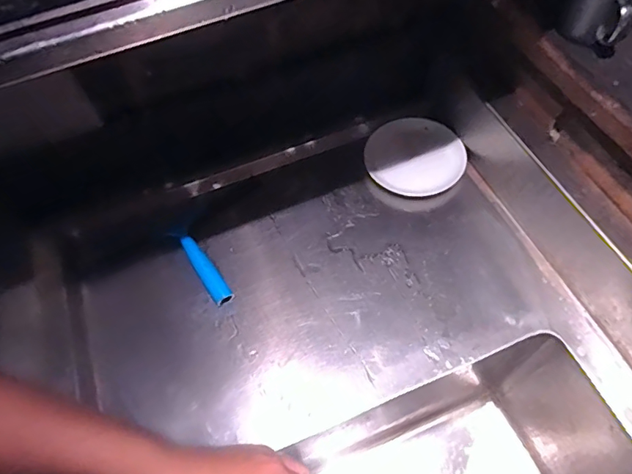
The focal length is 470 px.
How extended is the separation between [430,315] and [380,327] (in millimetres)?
64

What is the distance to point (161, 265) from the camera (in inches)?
25.87

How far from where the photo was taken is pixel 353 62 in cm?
68.5

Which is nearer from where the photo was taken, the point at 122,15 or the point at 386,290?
the point at 122,15

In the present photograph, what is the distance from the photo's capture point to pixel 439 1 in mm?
654

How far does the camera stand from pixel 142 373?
0.581m

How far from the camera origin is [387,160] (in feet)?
2.312

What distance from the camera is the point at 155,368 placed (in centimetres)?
58.4

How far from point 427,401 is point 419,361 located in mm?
233

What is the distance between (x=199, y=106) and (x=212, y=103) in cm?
1.8

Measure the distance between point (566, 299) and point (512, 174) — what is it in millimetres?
172

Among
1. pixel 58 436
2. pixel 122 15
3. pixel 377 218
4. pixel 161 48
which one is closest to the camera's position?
pixel 122 15

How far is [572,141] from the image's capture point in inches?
21.82

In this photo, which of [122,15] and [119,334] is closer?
[122,15]

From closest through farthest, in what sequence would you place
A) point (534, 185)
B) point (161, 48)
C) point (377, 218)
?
1. point (161, 48)
2. point (534, 185)
3. point (377, 218)

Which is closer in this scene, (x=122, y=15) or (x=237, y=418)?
(x=122, y=15)

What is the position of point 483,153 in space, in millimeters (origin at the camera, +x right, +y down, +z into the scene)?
(242, -120, 681)

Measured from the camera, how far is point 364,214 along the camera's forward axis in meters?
0.672

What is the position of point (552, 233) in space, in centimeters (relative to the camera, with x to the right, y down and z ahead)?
(29.3, -0.4, 58.3)

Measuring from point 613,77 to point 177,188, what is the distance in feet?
1.832

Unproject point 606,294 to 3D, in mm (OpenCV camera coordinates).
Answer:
(325, 64, 527)

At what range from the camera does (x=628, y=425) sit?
51.3cm

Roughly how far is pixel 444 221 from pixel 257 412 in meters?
0.354
